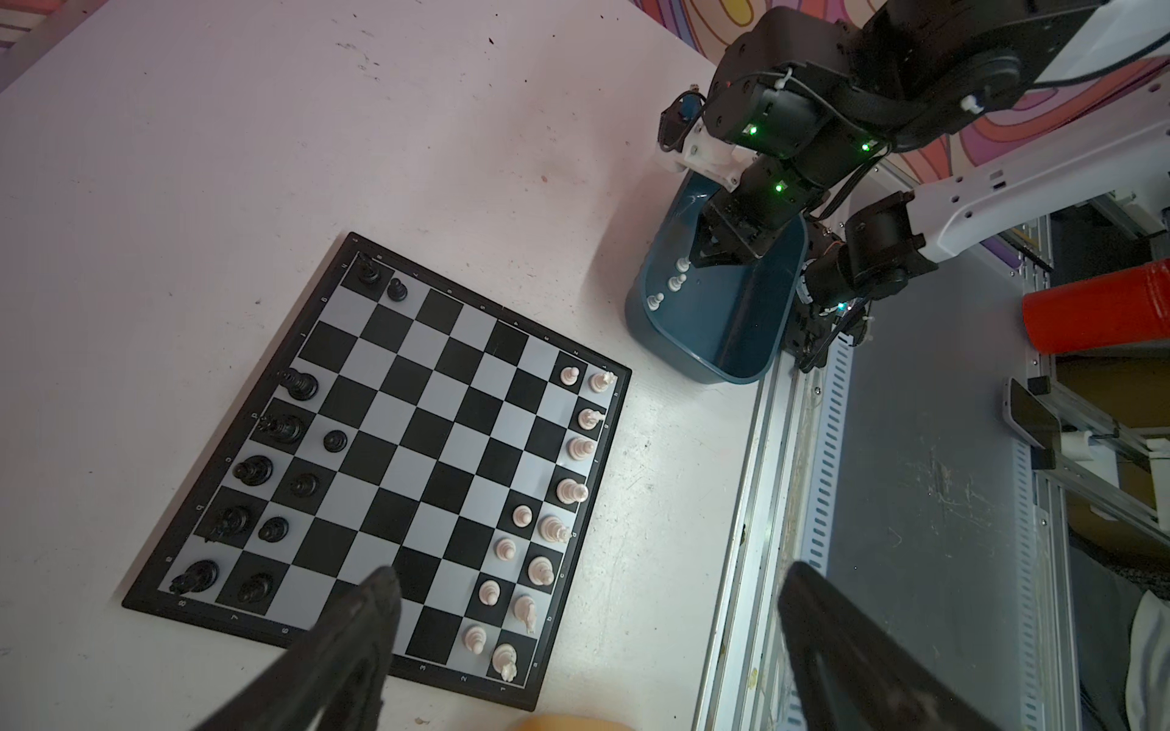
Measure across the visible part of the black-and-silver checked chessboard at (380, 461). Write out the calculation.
Real span ≈ 28.4 cm
Endpoints: (234, 418), (587, 523)
Span in the image = √((587 − 234)² + (523 − 418)²) = 368 px
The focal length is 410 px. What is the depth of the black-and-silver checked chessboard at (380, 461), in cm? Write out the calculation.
Depth = focal length × real span / span in the image = 410 × 28.4 / 368 = 31.6 cm
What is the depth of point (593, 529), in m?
0.385
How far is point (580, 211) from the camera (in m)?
0.458
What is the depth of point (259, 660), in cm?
28.4
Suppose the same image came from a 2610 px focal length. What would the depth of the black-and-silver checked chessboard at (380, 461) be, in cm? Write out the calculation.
Depth = focal length × real span / span in the image = 2610 × 28.4 / 368 = 201.4 cm
